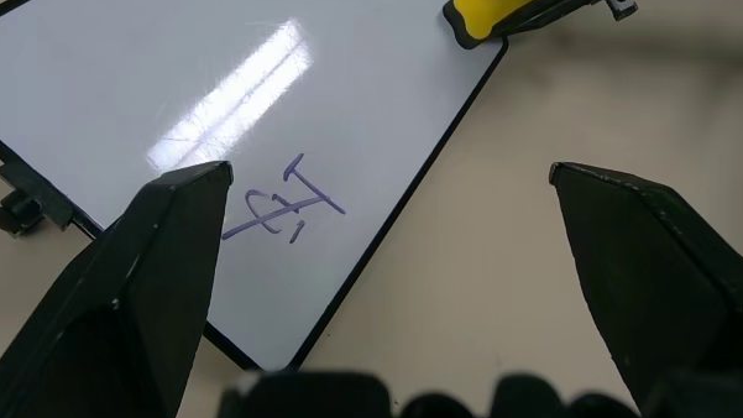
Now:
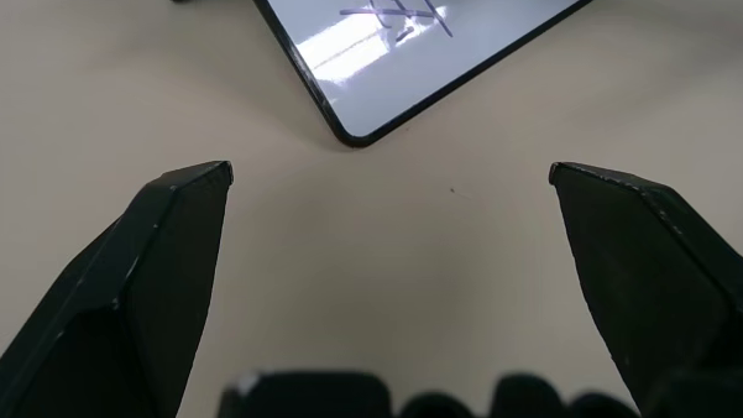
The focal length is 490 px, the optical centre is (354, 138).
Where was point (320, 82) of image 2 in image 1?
[222, 328]
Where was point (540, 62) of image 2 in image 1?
[435, 201]
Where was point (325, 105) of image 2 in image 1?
[235, 351]
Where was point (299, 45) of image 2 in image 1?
hidden
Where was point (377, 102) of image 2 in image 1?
[289, 321]
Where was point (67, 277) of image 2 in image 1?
on the gripper
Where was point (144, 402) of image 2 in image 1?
on the gripper
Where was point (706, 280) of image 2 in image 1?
on the gripper
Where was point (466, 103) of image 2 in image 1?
[378, 277]
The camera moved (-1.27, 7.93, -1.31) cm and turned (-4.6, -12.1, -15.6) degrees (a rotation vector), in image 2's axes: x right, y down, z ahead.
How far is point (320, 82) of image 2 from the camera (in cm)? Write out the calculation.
Match in image 1: (222, 328)
Lens distortion: small
Corrected for the turn = (222, 328) rotated by (4.6, 12.1, 15.6) degrees = (292, 252)
Parallax in y = 252 − 82 = 170 px
Pixels from centre = 252 − 138 = 114 px
Depth = (focal length × move down − pixels from centre × move ahead) ÷ parallax = (490 × 7.93 − 114 × (-1.31)) ÷ 170 = (3885.7 − (-149.34)) ÷ 170 = 4035.04 ÷ 170 = 23.7 cm
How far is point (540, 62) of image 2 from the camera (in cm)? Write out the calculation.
Match in image 1: (435, 201)
Lens distortion: small
Corrected for the turn = (435, 201) rotated by (4.6, 12.1, 15.6) degrees = (528, 199)
Parallax in y = 199 − 62 = 137 px
Pixels from centre = 199 − 138 = 61 px
Depth = (focal length × move down − pixels from centre × move ahead) ÷ parallax = (490 × 7.93 − 61 × (-1.31)) ÷ 137 = (3885.7 − (-79.91)) ÷ 137 = 3965.61 ÷ 137 = 28.9 cm
